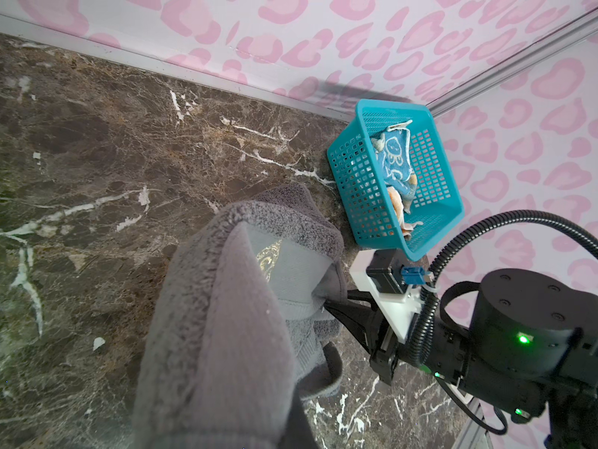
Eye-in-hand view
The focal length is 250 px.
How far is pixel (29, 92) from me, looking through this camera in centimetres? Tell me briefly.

About 20.9 centimetres.

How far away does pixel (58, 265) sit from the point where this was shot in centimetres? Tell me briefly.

Approximately 20.0 centimetres.

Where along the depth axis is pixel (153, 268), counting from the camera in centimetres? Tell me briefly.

Close to 25.4 centimetres.

